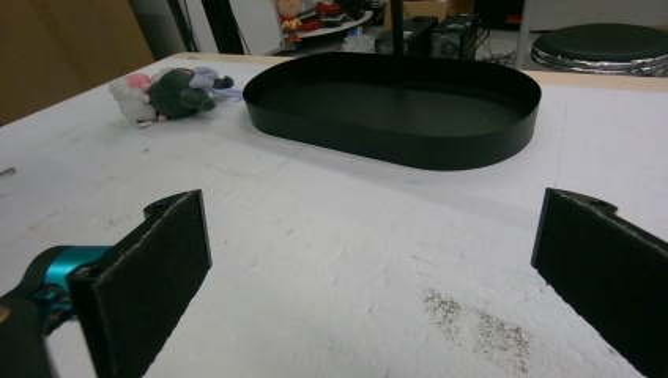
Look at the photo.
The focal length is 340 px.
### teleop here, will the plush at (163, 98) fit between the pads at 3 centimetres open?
No

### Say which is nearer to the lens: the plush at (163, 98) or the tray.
The tray

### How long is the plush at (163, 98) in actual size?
Roughly 13.4 centimetres

